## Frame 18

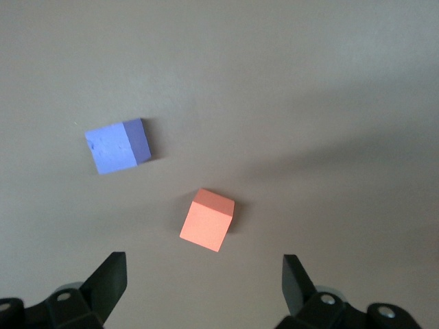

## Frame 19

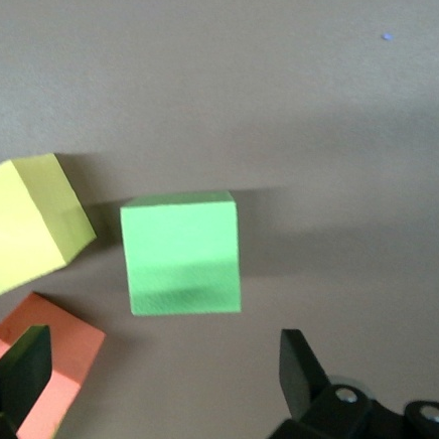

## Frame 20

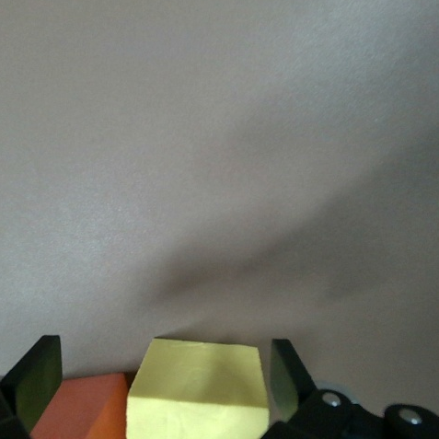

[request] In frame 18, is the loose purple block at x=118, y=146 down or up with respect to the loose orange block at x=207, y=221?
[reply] up
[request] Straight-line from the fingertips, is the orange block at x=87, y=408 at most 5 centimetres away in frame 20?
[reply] no
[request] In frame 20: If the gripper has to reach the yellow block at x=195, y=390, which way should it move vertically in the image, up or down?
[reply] down
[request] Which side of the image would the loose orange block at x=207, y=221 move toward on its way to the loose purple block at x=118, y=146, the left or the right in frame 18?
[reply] left
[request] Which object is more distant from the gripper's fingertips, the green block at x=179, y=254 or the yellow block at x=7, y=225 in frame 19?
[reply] the yellow block
